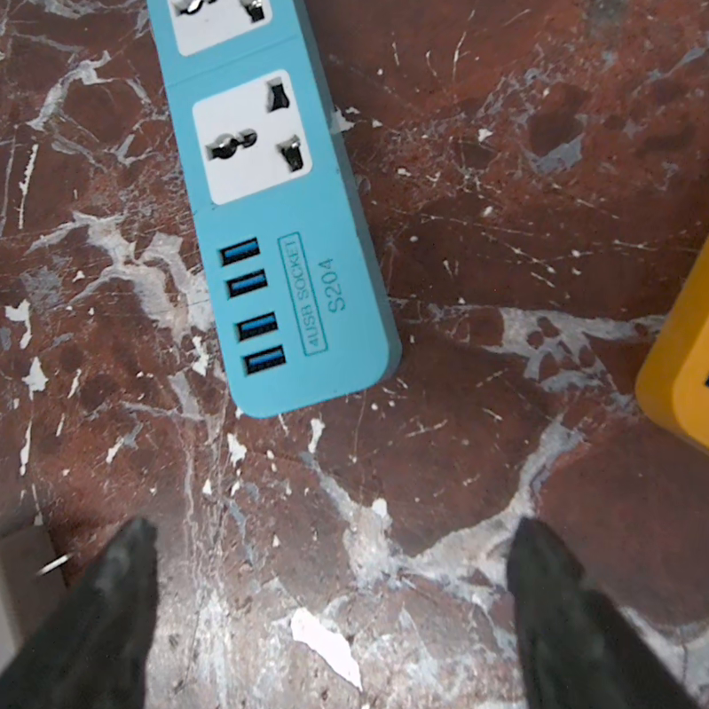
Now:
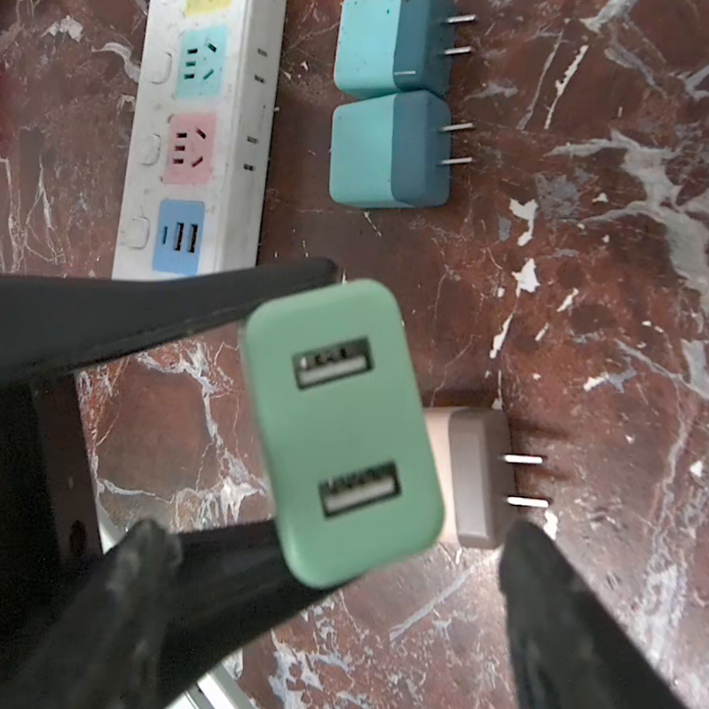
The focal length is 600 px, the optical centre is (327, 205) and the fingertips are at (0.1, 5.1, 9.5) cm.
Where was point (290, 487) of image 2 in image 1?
out of view
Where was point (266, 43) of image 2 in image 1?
out of view
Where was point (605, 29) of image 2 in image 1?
[48, 126]
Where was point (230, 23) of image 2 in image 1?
out of view
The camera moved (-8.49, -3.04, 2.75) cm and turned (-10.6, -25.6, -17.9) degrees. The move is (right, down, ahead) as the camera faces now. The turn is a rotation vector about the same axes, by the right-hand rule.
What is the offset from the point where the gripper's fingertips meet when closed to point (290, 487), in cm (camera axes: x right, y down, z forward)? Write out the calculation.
Match in image 1: out of view, so can't triangulate
Depth ~ 8.9 cm
Right of the camera ~ -0.5 cm
Down from the camera ~ 3.9 cm
From the fingertips = (right, down, depth) - fingertips = (-0.5, 3.9, 8.9) - (0.1, 5.1, 9.5) = (-0.6, -1.2, -0.6) cm
Would closing now pinch that exact spot? maybe
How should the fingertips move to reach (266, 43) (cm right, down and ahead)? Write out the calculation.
Match in image 1: out of view, so can't triangulate
Depth ~ 30.7 cm
Right of the camera ~ -3.1 cm
Down from the camera ~ -7.7 cm
From the fingertips = (right, down, depth) - fingertips = (-3.1, -7.7, 30.7) - (0.1, 5.1, 9.5) = (-3.2, -12.8, 21.2) cm
Would closing now pinch that exact spot? no
